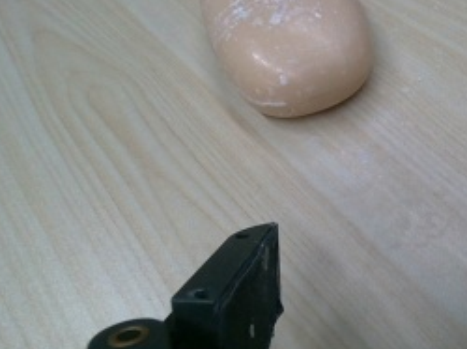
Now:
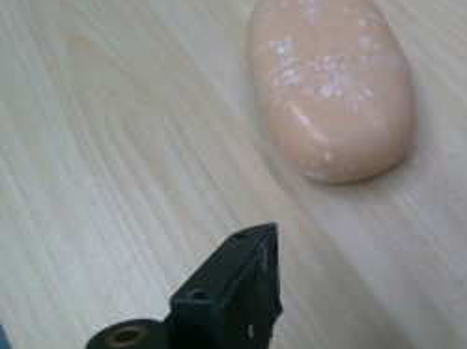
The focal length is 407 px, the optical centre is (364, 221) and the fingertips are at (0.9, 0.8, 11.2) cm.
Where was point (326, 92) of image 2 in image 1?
[275, 19]
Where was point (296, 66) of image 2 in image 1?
[244, 3]
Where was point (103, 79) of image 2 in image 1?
[66, 61]
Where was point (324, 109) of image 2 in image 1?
[274, 34]
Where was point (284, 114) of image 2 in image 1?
[236, 47]
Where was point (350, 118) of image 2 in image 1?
[301, 39]
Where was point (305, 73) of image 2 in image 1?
[254, 7]
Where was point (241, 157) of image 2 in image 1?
[204, 109]
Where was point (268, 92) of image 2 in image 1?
[219, 32]
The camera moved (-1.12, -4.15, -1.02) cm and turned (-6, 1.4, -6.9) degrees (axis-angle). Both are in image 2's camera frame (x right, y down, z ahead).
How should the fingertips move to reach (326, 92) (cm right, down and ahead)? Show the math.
In image 1: (275, 19)
Lens distortion: small
Without the rotation = (275, 19) rotated by (6, -1.4, 6.9) degrees = (288, -49)
Disparity in y = -49 - 92 = -141 px
Pixels from centre = -49 - 221 = -270 px
Depth = (focal length * move down - pixels from centre * move ahead) / disparity = (407 * (-4.15) - (-270) * (-1.02)) / (-141) = (-1689.05 - 275.4) / (-141) = -1964.45 / (-141) = 13.9 cm
Right of the camera = (x - centre x) * depth / focal length = (326 - 364) * 13.9 / 407 = -1.3 cm
Down from the camera = (y - centre y) * depth / focal length = (92 - 221) * 13.9 / 407 = -4.4 cm
Offset = (right, down, depth) - fingertips = (-1.3, -4.4, 13.9) - (0.9, 0.8, 11.2) = (-2.2, -5.2, 2.7) cm
Between the fingers? no
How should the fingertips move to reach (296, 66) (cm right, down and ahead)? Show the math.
In image 1: (244, 3)
Lens distortion: small
Without the rotation = (244, 3) rotated by (6, -1.4, 6.9) degrees = (256, -72)
Disparity in y = -72 - 66 = -138 px
Pixels from centre = -72 - 221 = -293 px
Depth = (focal length * move down - pixels from centre * move ahead) / disparity = (407 * (-4.15) - (-293) * (-1.02)) / (-138) = (-1689.05 - 298.86) / (-138) = -1987.91 / (-138) = 14.4 cm
Right of the camera = (x - centre x) * depth / focal length = (296 - 364) * 14.4 / 407 = -2.4 cm
Down from the camera = (y - centre y) * depth / focal length = (66 - 221) * 14.4 / 407 = -5.5 cm
Offset = (right, down, depth) - fingertips = (-2.4, -5.5, 14.4) - (0.9, 0.8, 11.2) = (-3.3, -6.3, 3.2) cm
Between the fingers? no
